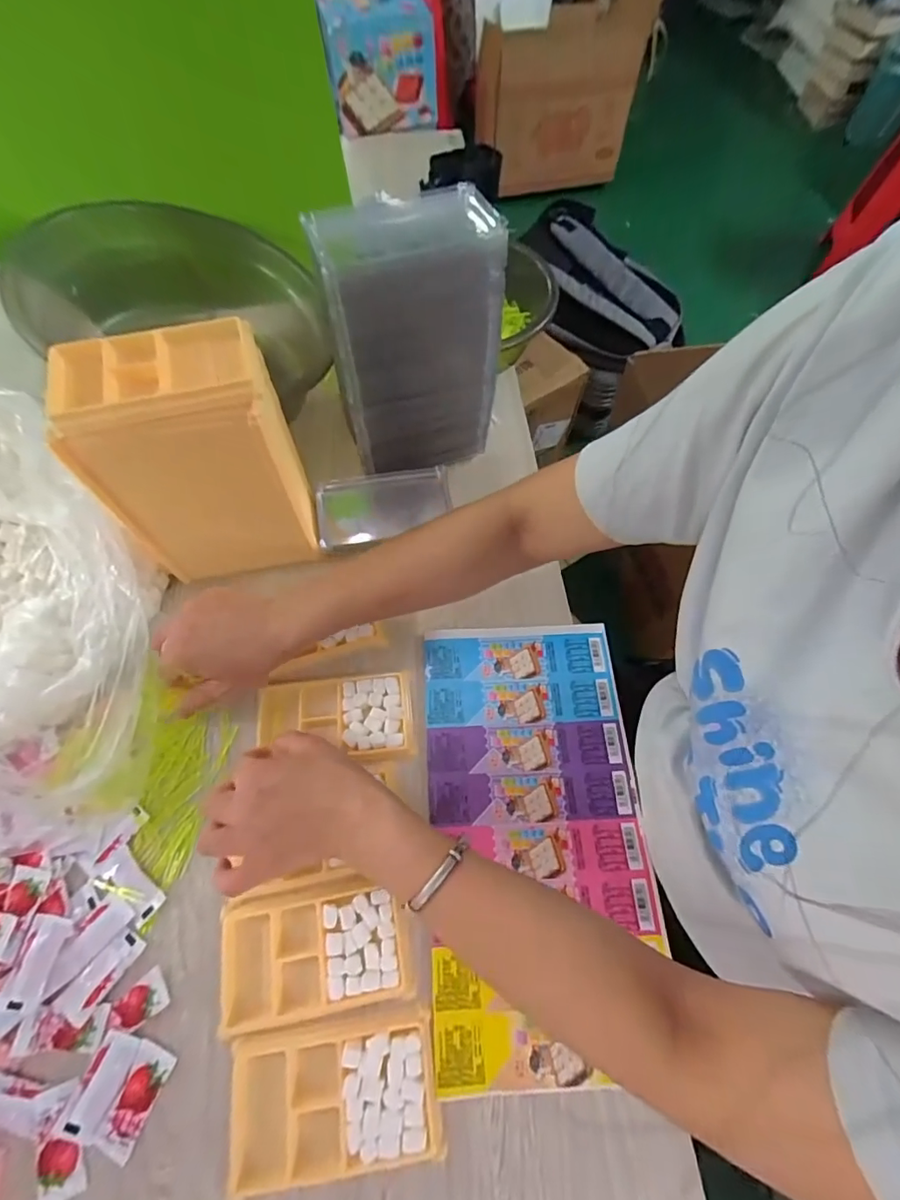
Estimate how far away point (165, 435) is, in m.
0.370
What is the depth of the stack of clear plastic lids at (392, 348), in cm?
45.7
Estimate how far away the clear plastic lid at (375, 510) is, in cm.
55.5
